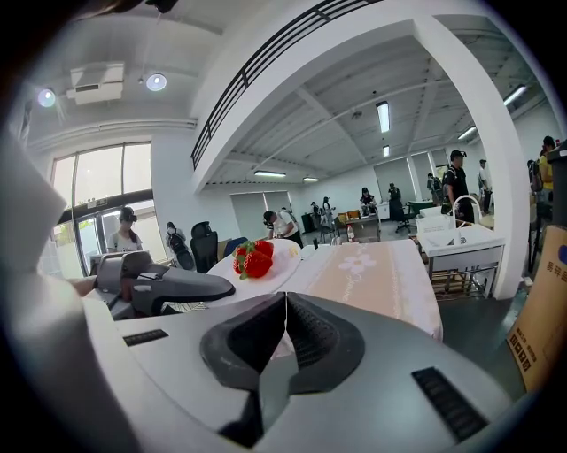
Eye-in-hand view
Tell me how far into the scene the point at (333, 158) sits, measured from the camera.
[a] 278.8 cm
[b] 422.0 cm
[b] 422.0 cm
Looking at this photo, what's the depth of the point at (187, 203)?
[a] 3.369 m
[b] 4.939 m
[a] 3.369 m
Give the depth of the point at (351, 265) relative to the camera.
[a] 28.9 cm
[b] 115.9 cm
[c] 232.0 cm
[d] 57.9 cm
[d] 57.9 cm
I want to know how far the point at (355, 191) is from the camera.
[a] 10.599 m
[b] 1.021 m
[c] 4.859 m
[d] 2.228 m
[c] 4.859 m
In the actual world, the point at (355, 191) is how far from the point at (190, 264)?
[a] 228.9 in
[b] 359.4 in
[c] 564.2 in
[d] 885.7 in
[a] 228.9 in
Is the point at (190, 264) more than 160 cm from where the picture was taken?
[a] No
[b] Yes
[b] Yes
